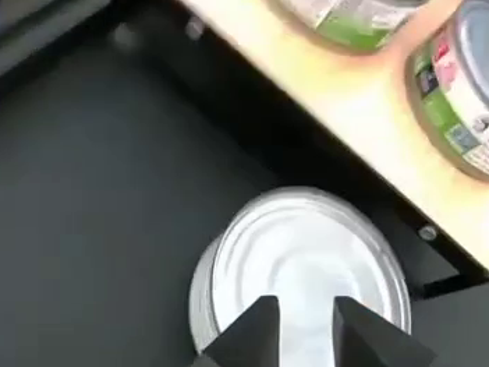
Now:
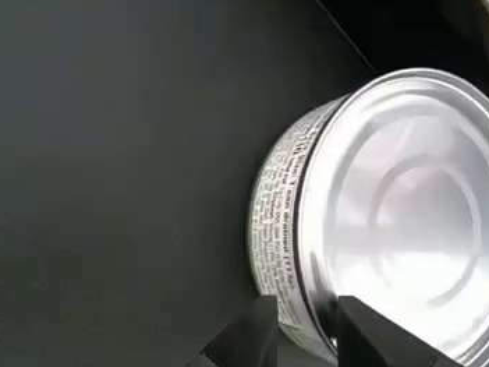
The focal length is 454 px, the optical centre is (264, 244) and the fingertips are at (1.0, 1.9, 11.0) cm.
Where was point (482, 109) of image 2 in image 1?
[336, 207]
